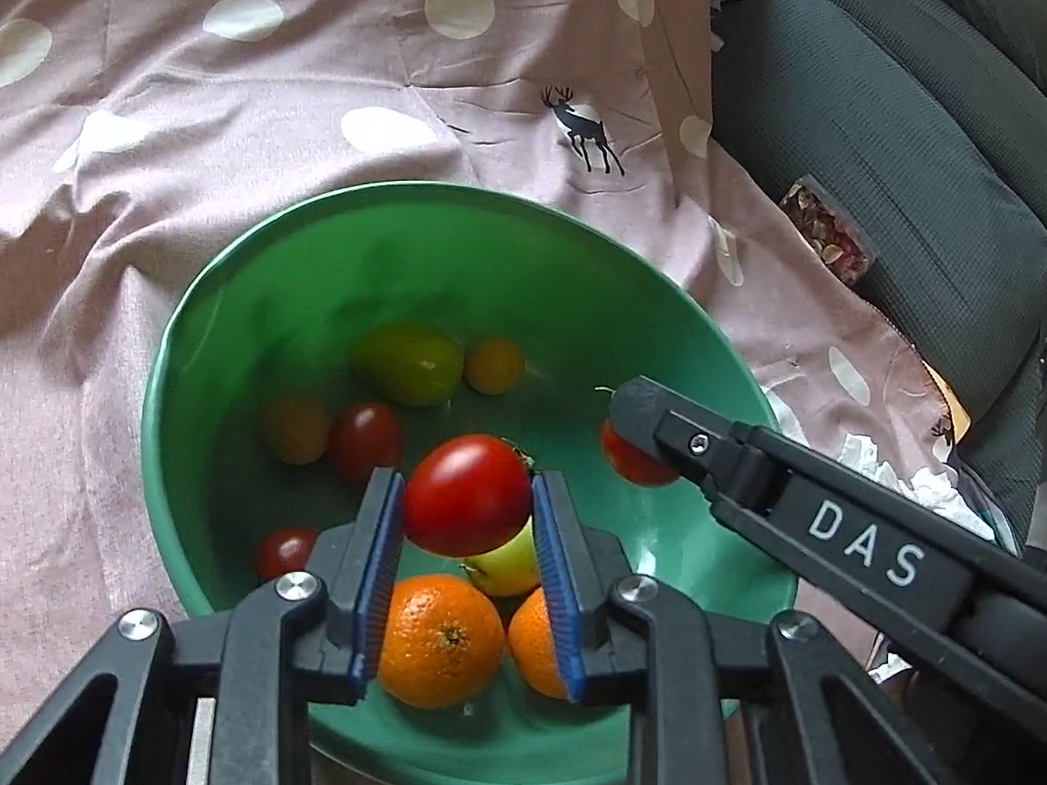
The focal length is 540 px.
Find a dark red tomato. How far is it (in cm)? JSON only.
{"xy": [366, 438], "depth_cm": 18.1}
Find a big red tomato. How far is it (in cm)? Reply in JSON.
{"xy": [466, 495], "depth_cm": 10.9}
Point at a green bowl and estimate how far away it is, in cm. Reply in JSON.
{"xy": [264, 271], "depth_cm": 15.9}
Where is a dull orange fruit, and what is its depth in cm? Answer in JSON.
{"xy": [296, 428], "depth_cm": 17.8}
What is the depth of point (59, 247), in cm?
17.9
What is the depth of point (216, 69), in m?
0.319
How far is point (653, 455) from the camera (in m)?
0.137
